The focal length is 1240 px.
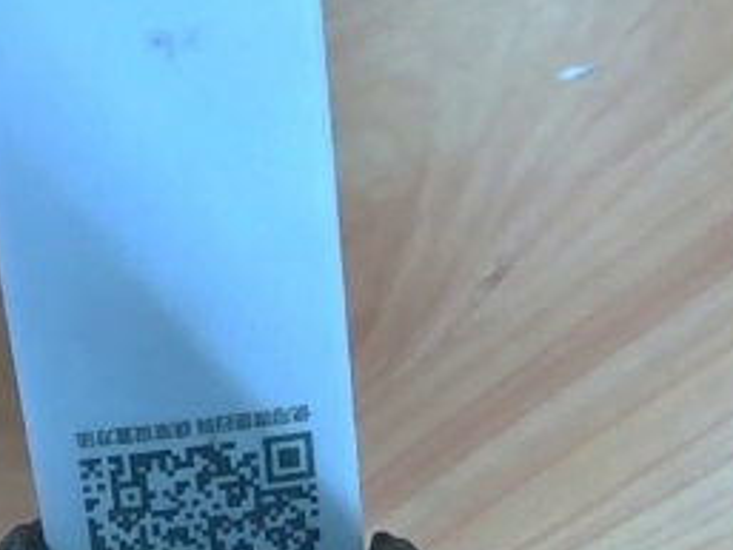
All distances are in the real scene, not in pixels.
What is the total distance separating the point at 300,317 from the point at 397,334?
43 mm

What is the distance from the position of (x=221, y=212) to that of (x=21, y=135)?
0.02m

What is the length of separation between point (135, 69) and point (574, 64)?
6.5 cm

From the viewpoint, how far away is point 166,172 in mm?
119

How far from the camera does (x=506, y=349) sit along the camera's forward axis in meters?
0.17

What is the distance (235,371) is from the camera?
0.409 feet

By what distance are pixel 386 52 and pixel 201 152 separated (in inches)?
1.66

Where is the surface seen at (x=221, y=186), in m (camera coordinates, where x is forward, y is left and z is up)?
(0.120, 0.014, 0.008)

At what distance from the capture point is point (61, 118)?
4.58 inches

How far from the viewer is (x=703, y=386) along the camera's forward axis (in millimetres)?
181

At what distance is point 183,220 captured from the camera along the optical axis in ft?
0.40

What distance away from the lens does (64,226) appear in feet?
0.39

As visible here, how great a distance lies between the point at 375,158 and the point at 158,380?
48mm

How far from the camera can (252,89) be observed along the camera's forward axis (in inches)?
4.68

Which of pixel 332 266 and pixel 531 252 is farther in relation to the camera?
pixel 531 252

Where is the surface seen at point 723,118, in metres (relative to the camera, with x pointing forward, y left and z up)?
(0.168, -0.045, 0.020)

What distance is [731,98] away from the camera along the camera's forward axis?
0.551ft

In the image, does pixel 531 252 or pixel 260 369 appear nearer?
pixel 260 369

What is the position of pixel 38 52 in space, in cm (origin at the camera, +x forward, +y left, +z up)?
(11.5, 3.1, 2.1)

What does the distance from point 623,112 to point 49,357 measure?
0.08 metres
